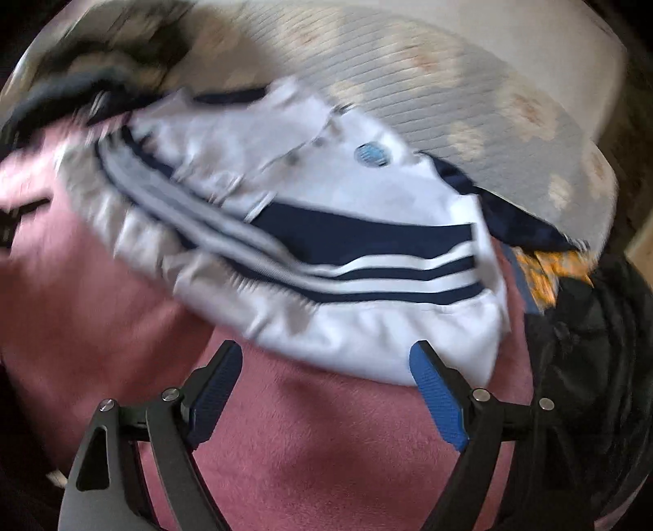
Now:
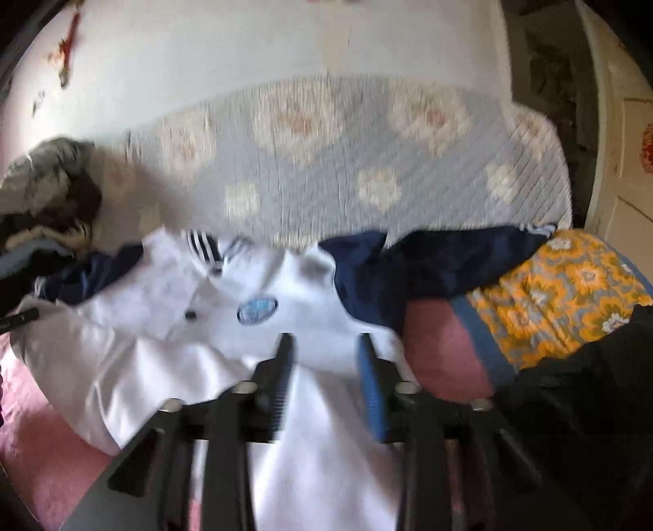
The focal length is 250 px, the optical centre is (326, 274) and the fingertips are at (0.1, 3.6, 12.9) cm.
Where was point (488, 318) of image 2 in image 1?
[525, 270]
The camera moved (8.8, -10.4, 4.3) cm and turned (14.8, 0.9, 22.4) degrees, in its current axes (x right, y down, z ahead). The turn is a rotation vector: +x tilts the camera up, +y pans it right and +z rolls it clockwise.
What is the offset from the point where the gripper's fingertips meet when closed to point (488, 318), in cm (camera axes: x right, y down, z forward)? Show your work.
Match in image 1: (525, 270)
Lens distortion: too large to triangulate
Depth ≈ 27.1 cm
Right of the camera ≈ 20.9 cm
Down from the camera ≈ 5.7 cm
From the fingertips = (right, down, depth) - fingertips = (20.9, 5.7, 27.1) - (0.1, 3.6, 12.9) = (20.8, 2.1, 14.2) cm
Is that point where the fingertips would close? no
